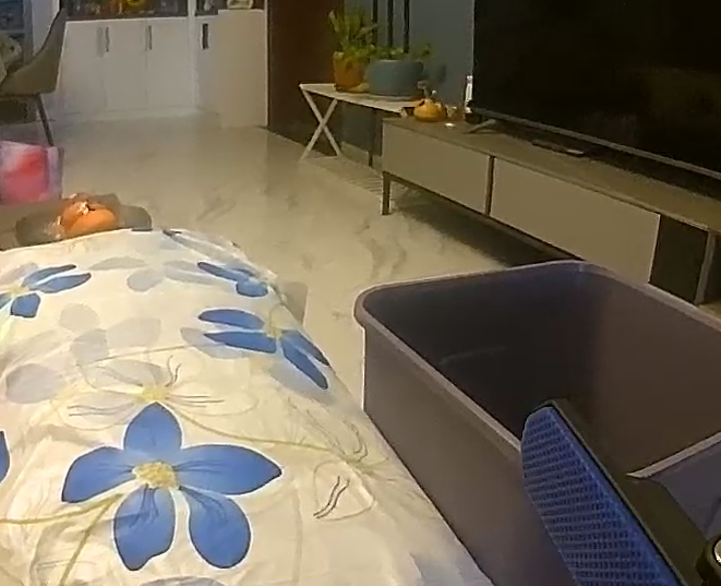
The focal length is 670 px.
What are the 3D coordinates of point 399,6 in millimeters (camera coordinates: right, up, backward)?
(225, 1373, -3067)

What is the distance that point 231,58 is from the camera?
4.587m

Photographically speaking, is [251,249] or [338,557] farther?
[251,249]

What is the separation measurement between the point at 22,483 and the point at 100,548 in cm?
6.3

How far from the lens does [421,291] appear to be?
0.468 m

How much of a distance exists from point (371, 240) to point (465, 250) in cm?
34.5

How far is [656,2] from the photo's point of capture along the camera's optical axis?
1648 mm

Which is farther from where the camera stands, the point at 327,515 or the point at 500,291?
the point at 500,291

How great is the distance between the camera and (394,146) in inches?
101.37

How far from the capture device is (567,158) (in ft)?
6.602

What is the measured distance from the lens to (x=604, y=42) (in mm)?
1858

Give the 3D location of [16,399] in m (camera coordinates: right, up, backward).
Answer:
(-0.193, -0.065, -0.347)

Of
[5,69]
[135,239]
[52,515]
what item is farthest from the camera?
[5,69]

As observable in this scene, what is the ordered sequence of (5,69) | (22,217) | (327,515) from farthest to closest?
(5,69) > (22,217) > (327,515)

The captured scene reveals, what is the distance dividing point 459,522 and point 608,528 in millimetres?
282

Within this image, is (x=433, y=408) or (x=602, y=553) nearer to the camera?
(x=602, y=553)

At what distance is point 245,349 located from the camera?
42.9 centimetres

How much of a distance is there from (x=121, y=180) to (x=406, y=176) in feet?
4.929

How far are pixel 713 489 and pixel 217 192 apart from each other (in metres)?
2.843

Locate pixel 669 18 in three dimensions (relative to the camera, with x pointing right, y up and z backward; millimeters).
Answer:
(887, 722, -1627)

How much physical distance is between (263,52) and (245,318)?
4530 mm

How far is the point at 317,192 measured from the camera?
3011 mm

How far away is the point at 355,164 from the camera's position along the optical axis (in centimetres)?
349.2
